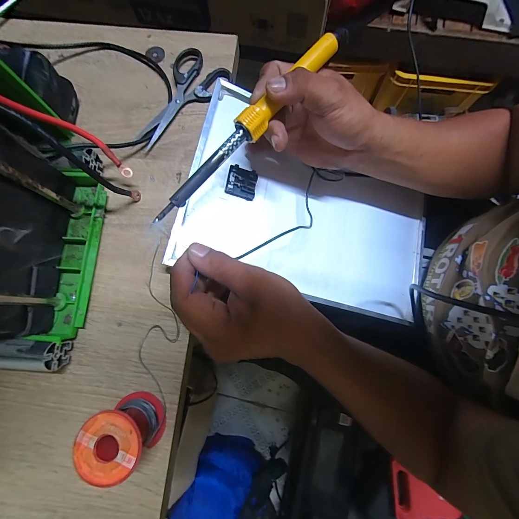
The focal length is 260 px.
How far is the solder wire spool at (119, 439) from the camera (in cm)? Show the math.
Opposite edges: (153, 394), (82, 480)
Real size parallel to the image plane: about 9.9 cm
Apparent size = sqrt((153 - 82)^2 + (480 - 394)^2) = 112 px
Depth = focal length * real size / apparent size = 260 * 9.9 / 112 = 23.0 cm
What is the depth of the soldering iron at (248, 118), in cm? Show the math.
Opposite edges: (154, 221), (338, 37)
Real size parallel to the image plane: about 23.2 cm
Apparent size = sqrt((338 - 154)^2 + (221 - 37)^2) = 260 px
Depth = focal length * real size / apparent size = 260 * 23.2 / 260 = 23.2 cm
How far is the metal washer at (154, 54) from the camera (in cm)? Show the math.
Opposite edges: (148, 48), (163, 59)
Real size parallel to the image plane: about 2.5 cm
Apparent size = sqrt((163 - 148)^2 + (59 - 48)^2) = 19 px
Depth = focal length * real size / apparent size = 260 * 2.5 / 19 = 34.2 cm
